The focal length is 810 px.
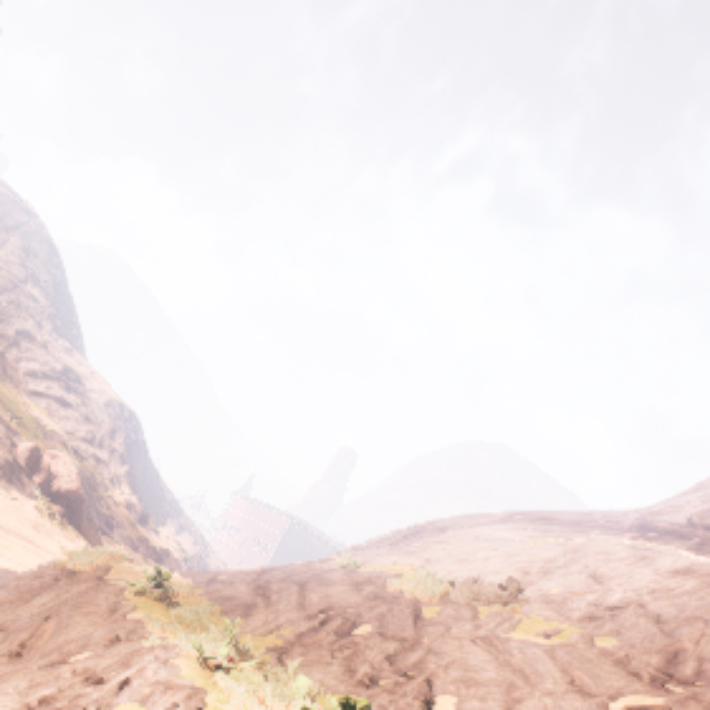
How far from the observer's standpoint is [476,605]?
13.7 m

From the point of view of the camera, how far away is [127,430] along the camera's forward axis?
6923 centimetres

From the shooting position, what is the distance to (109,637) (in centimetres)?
962

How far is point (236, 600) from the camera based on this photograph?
44.8 feet

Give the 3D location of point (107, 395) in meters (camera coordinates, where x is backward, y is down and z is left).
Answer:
(-68.66, 3.61, 22.12)

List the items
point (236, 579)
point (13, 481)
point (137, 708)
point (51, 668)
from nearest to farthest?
point (137, 708), point (51, 668), point (236, 579), point (13, 481)

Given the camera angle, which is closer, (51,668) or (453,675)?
(51,668)

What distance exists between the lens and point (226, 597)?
13.9 metres

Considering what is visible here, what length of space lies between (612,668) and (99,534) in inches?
1609

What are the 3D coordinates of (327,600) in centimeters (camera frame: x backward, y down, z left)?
(-1365, 394, 62)

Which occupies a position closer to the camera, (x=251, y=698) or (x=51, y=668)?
(x=251, y=698)

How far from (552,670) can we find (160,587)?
5.28 meters

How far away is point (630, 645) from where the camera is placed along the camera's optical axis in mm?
12704

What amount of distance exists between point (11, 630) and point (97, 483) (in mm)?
47621

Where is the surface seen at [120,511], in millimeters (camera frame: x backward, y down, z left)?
(-56326, 11175, 17072)

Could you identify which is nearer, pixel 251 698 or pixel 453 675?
pixel 251 698

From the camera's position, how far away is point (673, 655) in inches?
486

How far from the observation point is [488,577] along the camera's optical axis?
697 inches

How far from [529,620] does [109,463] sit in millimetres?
53412

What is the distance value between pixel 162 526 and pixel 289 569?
58689mm

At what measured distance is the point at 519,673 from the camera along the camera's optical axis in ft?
36.3

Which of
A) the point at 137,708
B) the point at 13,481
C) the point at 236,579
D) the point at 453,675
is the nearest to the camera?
the point at 137,708

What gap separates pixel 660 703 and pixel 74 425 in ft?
181
